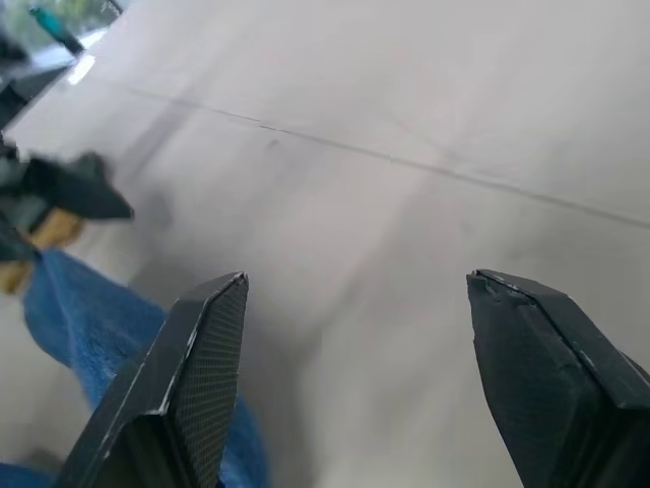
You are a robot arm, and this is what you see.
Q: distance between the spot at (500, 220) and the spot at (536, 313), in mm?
98 mm
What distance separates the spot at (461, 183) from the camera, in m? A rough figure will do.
0.18 m
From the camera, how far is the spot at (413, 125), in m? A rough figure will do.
0.21 m
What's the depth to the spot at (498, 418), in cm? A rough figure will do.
8 cm
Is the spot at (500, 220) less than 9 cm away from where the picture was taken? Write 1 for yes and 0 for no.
0
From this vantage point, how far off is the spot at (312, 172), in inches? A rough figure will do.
9 in
